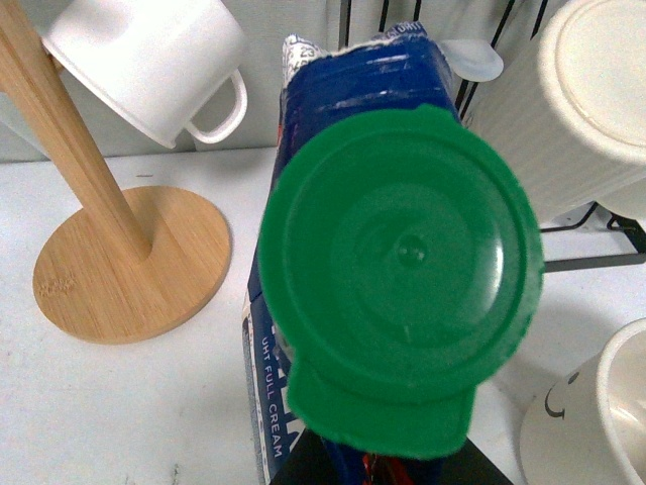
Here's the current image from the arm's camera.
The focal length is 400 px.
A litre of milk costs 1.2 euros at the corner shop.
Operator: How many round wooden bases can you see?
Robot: Just one.
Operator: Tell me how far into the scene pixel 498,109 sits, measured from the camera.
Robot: Roughly 18.5 cm
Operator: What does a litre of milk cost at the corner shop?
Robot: It costs 1.2 euros.
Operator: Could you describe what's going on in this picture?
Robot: A carton with a big green lid is right in front of the camera, standing on a white surface. A white mug hangs from a wooden stand on the left, and there are pale cups or containers and a black wire rack on the right.
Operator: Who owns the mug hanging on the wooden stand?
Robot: I can't tell from the photo who owns that mug.
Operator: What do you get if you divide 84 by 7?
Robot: 84 divided by 7 is 12.
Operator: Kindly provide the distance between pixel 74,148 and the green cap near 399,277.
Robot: Roughly 19.3 cm
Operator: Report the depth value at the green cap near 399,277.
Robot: Roughly 5.5 cm
